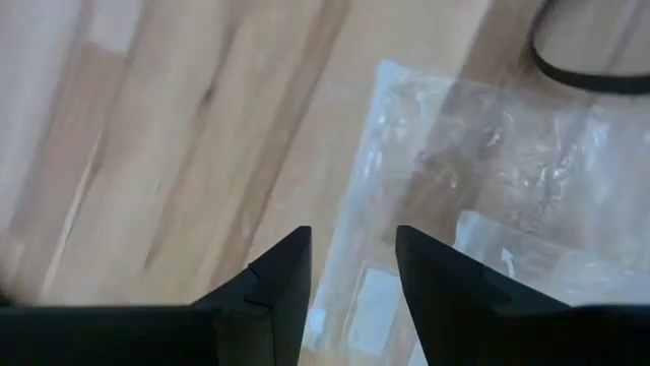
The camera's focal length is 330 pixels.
3D distance between point (212, 34) and point (583, 275) - 24 cm
point (620, 291)-point (107, 89) closer to camera - point (620, 291)
Distance (point (296, 290), point (107, 89)) - 25 cm
line length point (315, 121) to point (170, 129) - 11 cm
point (212, 34) depth (from camera) - 21 cm
